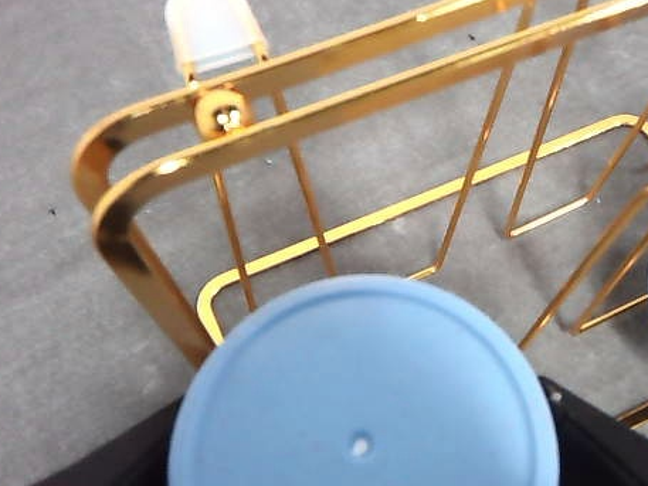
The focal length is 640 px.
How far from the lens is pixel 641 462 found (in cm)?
9.0

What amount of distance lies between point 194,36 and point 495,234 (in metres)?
0.182

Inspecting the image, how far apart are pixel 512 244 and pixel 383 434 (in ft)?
0.693

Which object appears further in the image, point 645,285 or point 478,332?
point 645,285

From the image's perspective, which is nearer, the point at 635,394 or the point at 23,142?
the point at 635,394

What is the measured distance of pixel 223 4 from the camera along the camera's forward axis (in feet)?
0.501

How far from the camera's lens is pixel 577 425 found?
104 mm

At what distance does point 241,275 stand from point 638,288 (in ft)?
0.563

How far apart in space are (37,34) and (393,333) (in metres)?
0.343

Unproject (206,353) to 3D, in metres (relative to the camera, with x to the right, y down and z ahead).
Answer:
(-0.031, 0.029, 0.171)

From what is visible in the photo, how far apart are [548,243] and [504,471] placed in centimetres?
21.5

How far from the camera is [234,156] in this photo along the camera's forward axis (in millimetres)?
109

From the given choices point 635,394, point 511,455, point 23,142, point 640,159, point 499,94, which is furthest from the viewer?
point 23,142

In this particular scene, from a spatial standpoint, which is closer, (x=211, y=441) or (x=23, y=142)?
(x=211, y=441)

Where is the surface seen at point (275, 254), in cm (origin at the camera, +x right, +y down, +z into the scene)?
(-2.2, 0.5, 29.1)

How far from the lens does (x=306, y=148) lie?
1.053 ft

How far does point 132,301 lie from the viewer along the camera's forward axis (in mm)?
287

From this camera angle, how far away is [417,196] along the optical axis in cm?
30.1

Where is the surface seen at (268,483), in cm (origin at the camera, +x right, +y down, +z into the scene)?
(-0.8, 3.4, 8.9)

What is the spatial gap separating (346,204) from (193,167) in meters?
0.198

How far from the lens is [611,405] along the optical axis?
0.248m

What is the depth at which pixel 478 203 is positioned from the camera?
0.979 feet

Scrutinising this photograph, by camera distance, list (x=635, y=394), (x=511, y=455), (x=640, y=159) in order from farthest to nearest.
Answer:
(x=640, y=159) → (x=635, y=394) → (x=511, y=455)
